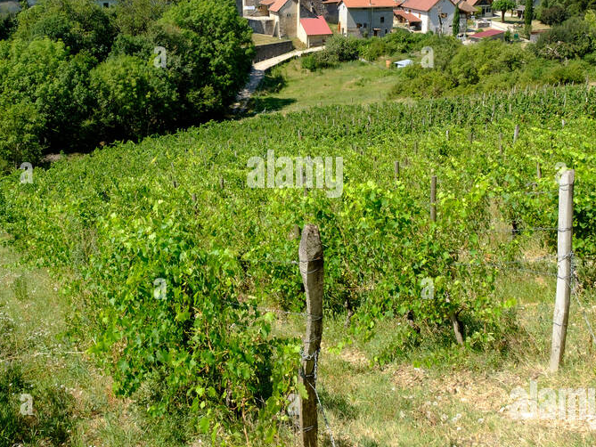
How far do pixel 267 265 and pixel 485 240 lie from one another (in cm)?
431

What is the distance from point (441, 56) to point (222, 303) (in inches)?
2046

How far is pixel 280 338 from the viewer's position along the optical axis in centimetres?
535

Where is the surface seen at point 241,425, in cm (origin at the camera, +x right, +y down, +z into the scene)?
(-47, 168, 539)

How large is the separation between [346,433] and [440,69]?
4864 cm

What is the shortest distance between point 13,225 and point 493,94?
33.2 meters

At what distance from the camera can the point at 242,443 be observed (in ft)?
16.7

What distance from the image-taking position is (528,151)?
49.1 ft

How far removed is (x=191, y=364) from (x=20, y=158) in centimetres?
4015

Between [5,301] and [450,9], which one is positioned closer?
[5,301]

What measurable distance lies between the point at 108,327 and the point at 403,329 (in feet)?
10.6

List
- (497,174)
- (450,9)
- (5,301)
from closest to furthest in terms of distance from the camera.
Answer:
(497,174)
(5,301)
(450,9)

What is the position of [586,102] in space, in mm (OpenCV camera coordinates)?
(14562, -6095, 32469)

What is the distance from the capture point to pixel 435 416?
581 cm

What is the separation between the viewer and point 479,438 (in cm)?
534

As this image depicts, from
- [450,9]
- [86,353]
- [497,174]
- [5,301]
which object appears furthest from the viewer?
[450,9]

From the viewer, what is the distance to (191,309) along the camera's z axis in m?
5.63

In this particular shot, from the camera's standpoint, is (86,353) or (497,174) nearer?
(86,353)

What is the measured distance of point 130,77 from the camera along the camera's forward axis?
154 feet

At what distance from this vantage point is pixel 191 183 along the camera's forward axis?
1503 centimetres

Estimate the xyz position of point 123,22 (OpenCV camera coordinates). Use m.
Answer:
(-15.02, -17.29, 55.10)

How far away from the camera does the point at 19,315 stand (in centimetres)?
995

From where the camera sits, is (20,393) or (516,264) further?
(516,264)
